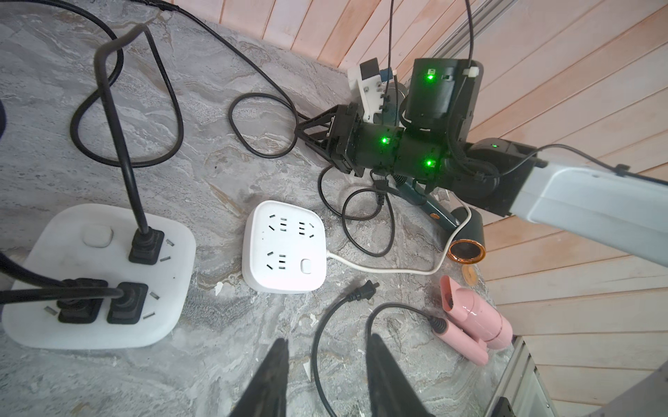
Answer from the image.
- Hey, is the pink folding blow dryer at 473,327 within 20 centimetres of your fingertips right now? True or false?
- false
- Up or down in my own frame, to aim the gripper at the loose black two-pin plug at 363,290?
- down
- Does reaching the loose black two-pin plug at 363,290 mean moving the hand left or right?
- right
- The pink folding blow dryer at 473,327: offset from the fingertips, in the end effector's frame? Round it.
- right by 26 centimetres / down by 27 centimetres / forward by 22 centimetres
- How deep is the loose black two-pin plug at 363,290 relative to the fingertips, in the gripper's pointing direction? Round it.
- 18 centimetres
